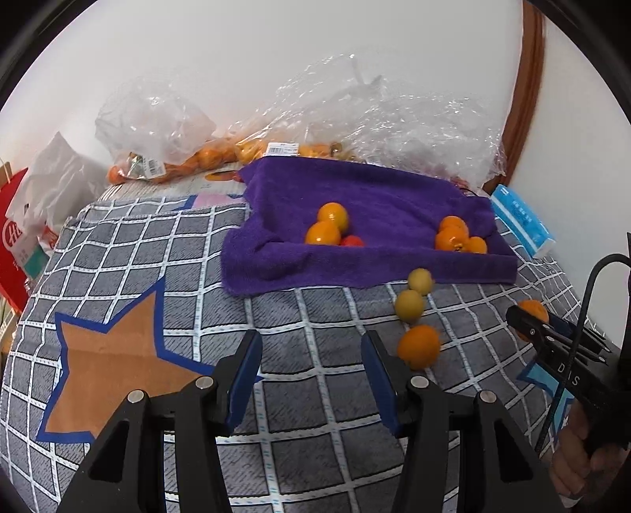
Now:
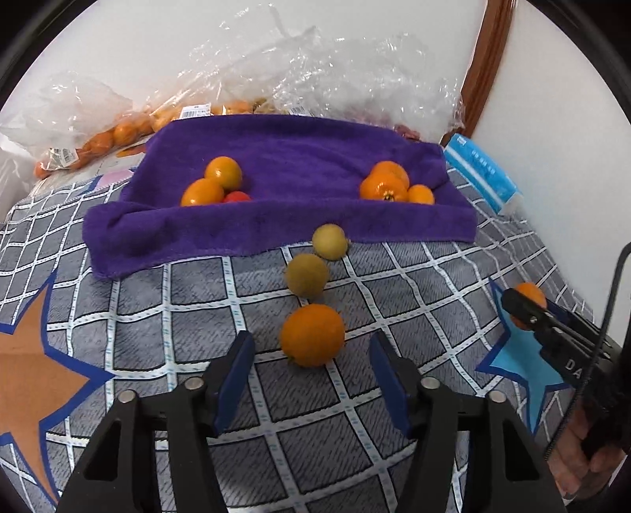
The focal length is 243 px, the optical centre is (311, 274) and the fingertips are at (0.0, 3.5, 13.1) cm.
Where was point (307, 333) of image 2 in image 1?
[421, 346]
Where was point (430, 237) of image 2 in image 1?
[485, 280]
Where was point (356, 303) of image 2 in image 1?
[439, 328]
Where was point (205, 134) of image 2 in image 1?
[297, 173]
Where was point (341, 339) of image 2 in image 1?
[438, 351]
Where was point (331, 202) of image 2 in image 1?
[425, 252]
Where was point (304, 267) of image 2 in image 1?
[410, 300]
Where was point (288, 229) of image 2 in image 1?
[393, 270]
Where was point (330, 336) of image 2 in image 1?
[433, 348]
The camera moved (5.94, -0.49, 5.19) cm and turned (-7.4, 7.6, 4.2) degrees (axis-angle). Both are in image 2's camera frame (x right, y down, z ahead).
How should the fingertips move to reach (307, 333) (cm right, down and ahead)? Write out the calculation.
Same point in image 1: (421, 346)
Lens distortion: too large to triangulate
Depth ≈ 11.1 cm
Right of the camera = (x − centre x) × depth ÷ focal length = (307 − 311) × 11.1 ÷ 243 = -0.2 cm
Down from the camera = (y − centre y) × depth ÷ focal length = (333 − 274) × 11.1 ÷ 243 = 2.7 cm
Offset = (right, down, depth) − fingertips = (-0.2, 2.7, 11.1) − (0.0, 3.5, 13.1) = (-0.2, -0.8, -2.0) cm
Is that point where the fingertips would close? maybe
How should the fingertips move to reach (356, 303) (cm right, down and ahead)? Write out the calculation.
Same point in image 1: (439, 328)
Lens distortion: too large to triangulate
Depth ≈ 15.6 cm
Right of the camera = (x − centre x) × depth ÷ focal length = (356 − 311) × 15.6 ÷ 243 = 2.9 cm
Down from the camera = (y − centre y) × depth ÷ focal length = (303 − 274) × 15.6 ÷ 243 = 1.9 cm
Offset = (right, down, depth) − fingertips = (2.9, 1.9, 15.6) − (0.0, 3.5, 13.1) = (2.9, -1.6, 2.5) cm
Is that point where the fingertips would close? no
